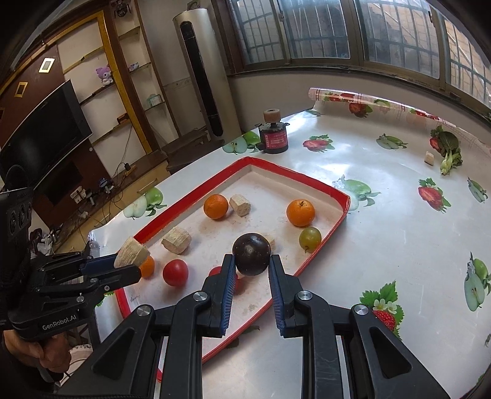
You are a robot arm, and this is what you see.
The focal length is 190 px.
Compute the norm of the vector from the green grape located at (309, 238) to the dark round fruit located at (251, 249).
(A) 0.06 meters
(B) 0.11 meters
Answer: (B)
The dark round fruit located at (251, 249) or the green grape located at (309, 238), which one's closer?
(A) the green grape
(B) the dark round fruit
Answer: (B)
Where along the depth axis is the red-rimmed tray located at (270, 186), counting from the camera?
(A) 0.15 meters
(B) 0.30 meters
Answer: (B)
